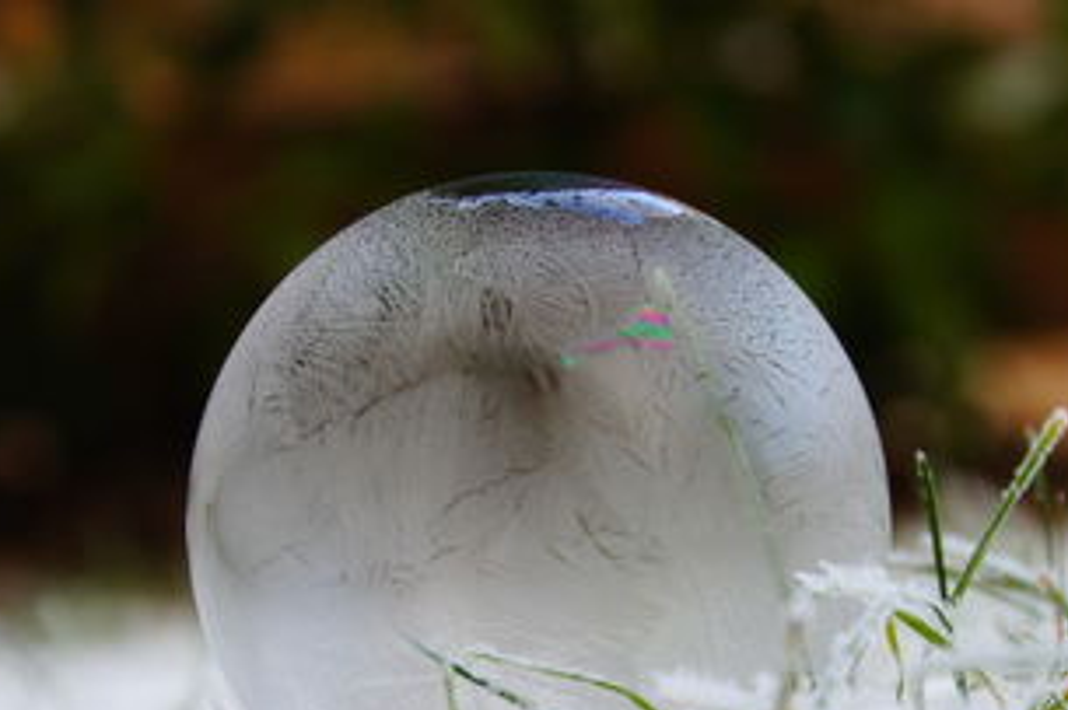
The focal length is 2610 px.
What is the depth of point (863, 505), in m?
0.296
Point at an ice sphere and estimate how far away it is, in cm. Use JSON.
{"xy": [512, 477], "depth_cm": 27.2}
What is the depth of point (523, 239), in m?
0.289
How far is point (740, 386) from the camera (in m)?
0.283
